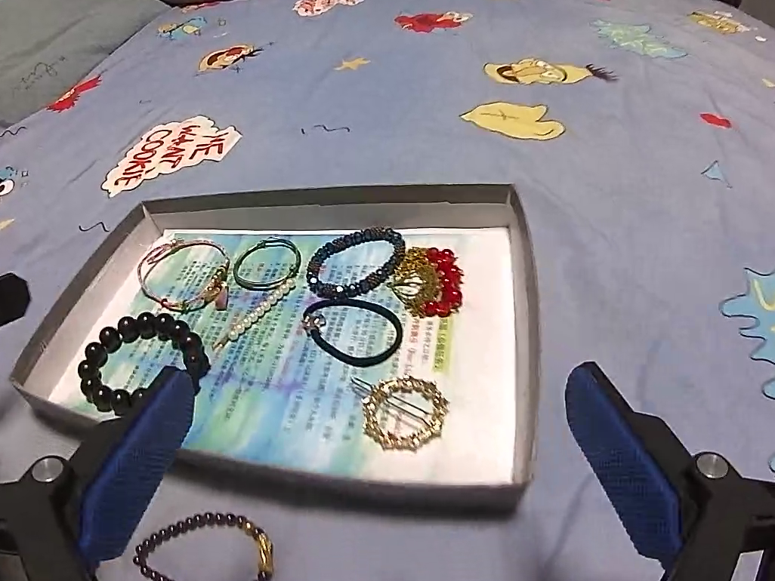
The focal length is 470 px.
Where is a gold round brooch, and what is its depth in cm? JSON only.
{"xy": [406, 413], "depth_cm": 21.4}
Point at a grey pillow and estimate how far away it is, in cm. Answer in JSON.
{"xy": [26, 51], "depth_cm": 73.3}
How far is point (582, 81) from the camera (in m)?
0.479
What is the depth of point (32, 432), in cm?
22.4
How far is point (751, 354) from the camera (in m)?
0.195
